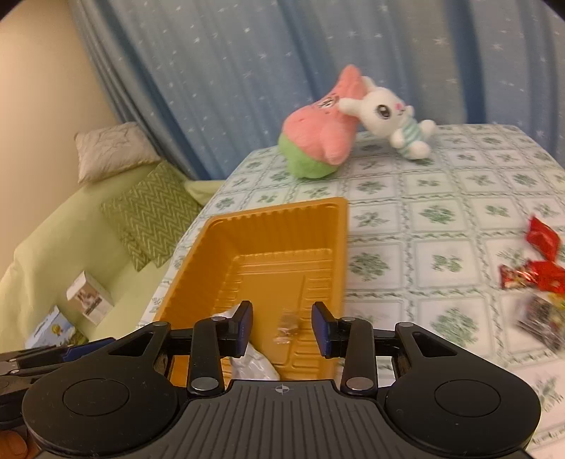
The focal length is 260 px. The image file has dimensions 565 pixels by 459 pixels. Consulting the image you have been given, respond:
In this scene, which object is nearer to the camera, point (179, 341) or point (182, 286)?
point (179, 341)

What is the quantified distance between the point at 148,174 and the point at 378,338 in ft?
4.210

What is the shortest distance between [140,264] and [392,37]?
4.331 ft

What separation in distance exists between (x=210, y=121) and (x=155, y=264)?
699 millimetres

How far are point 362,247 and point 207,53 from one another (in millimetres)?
935

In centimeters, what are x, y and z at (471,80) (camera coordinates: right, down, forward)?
(51.6, -44.5, 46.9)

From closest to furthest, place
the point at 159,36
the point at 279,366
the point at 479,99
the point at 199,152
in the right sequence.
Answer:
the point at 279,366 → the point at 479,99 → the point at 159,36 → the point at 199,152

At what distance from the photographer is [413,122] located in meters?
0.428

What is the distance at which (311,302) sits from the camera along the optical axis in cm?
30.8

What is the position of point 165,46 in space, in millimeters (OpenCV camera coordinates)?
(-518, -881, 841)

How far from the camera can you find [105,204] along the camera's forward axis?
3.371ft

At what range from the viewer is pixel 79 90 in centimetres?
100.4

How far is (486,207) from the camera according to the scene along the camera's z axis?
0.303 meters

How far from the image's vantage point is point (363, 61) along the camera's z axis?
59.3cm

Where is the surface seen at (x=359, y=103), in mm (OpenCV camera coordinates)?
(141, -256, 416)

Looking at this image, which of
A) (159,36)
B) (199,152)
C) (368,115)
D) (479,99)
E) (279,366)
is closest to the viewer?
(279,366)

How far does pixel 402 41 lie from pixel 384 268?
0.634 m

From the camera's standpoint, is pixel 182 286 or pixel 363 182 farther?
pixel 363 182

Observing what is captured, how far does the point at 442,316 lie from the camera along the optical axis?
233mm

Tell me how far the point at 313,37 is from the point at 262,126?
0.395m

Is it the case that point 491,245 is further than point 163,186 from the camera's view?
No

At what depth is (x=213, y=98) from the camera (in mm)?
956

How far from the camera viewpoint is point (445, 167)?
405 millimetres
